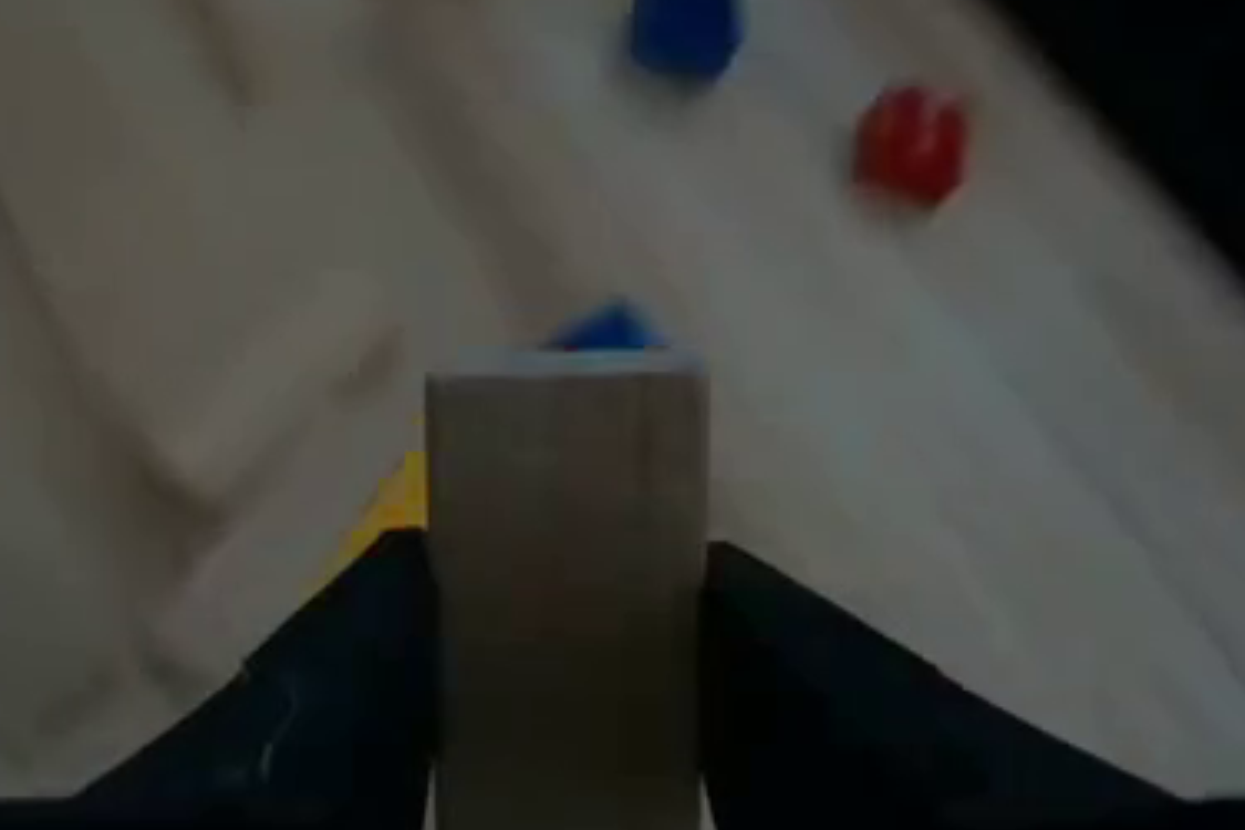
1. How far off is the red block at (x=911, y=131) from whoever took this picture in centimetres? Leave out the unit.
36
2. Find the true width of the red block at (x=911, y=131). Measure in centimetres. Leave out the unit.
4
